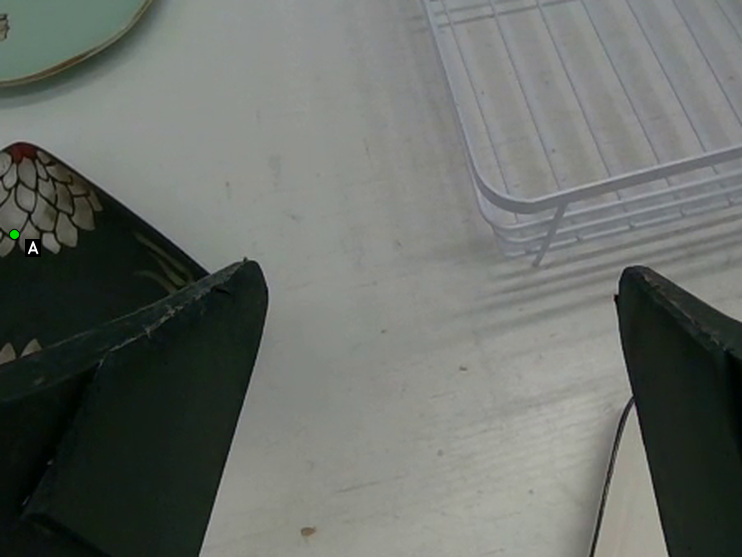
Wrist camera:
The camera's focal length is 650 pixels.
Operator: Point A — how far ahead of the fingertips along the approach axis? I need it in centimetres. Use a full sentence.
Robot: For the fingertips to be even with point A, the arm must advance 13.6 centimetres.
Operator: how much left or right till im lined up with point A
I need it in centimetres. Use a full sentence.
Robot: The horizontal offset in the image from the tool tip to point A is 25.2 centimetres to the left.
